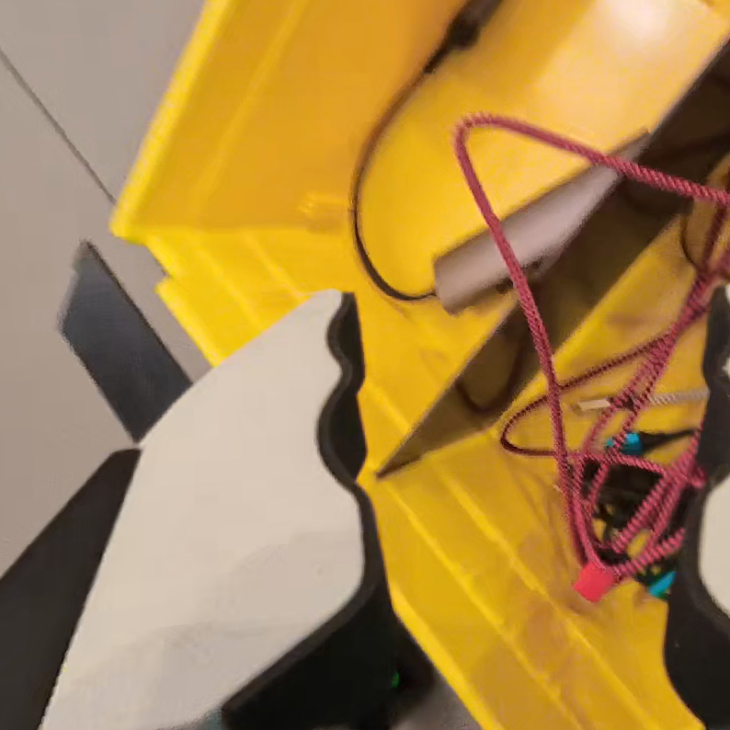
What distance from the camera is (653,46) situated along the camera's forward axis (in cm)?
25.8

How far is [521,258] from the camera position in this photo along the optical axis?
0.287 metres

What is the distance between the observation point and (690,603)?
0.216ft

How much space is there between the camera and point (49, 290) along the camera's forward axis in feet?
1.878

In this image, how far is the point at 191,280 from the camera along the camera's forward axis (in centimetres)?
31.0

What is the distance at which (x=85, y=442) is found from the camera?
1.886 ft

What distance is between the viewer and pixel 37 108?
21.54 inches
